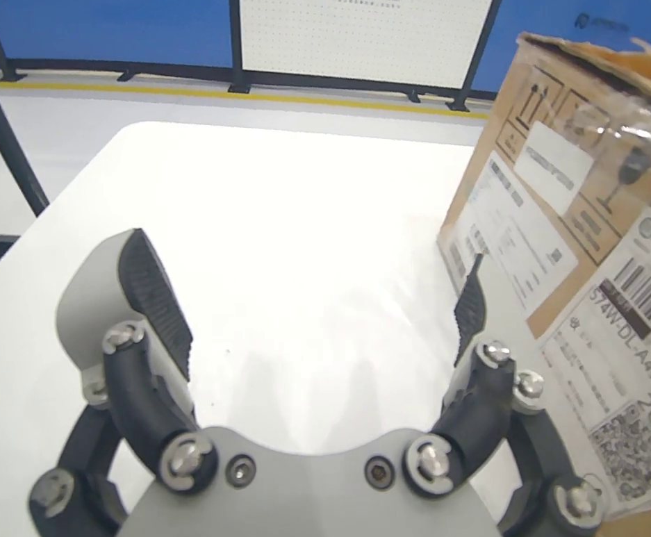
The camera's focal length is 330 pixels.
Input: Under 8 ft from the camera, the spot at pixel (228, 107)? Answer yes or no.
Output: yes
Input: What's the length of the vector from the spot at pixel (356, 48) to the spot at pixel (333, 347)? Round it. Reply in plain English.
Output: A string stretched from the spot at pixel (356, 48) to the spot at pixel (333, 347) would measure 7 ft.
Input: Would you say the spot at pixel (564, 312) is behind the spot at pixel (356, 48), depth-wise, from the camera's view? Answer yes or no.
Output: no
